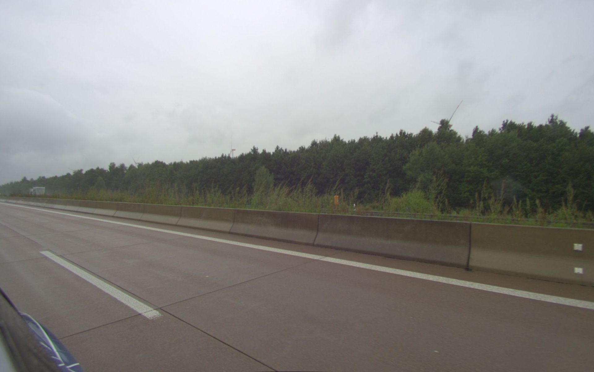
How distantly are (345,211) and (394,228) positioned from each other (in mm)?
1726

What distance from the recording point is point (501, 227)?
5.40m

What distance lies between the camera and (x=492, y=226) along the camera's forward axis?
18.1 ft

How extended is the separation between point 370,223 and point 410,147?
63573 mm

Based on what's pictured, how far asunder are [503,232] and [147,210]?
1415cm

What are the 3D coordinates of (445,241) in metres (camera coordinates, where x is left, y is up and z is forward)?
(-2.94, -1.05, 5.91)

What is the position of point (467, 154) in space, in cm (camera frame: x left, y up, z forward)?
(-2717, 456, 4787)

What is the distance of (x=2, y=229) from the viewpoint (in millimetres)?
12477

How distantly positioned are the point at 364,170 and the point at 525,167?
1003 inches

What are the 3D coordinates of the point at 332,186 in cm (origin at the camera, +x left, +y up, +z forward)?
(-103, -3, 799)

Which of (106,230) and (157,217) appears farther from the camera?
(157,217)

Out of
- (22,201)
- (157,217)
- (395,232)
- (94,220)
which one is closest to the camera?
(395,232)

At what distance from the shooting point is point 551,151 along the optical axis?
143 feet

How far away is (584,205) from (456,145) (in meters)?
51.4

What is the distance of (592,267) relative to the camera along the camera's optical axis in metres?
4.56

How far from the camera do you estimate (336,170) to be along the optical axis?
6211cm

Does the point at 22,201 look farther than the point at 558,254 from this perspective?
Yes

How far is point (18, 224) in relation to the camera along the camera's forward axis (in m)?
14.5

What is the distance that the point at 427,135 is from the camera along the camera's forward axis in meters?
64.1

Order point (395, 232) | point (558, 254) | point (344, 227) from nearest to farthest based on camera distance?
point (558, 254) < point (395, 232) < point (344, 227)

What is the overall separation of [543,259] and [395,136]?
68929mm

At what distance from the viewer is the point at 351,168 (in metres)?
61.2

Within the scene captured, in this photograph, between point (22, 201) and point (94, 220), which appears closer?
point (94, 220)
